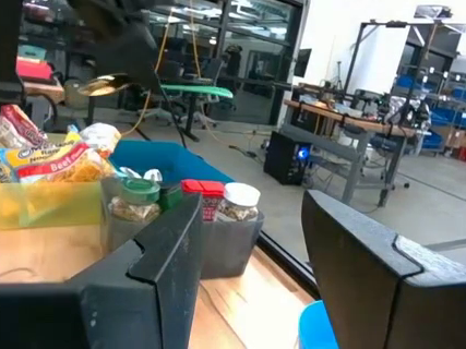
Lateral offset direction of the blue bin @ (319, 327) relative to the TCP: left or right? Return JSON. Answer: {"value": "right"}
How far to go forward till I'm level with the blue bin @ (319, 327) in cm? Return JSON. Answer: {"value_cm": 16.8}
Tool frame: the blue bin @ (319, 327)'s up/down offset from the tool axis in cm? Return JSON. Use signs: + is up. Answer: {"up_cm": -23.1}
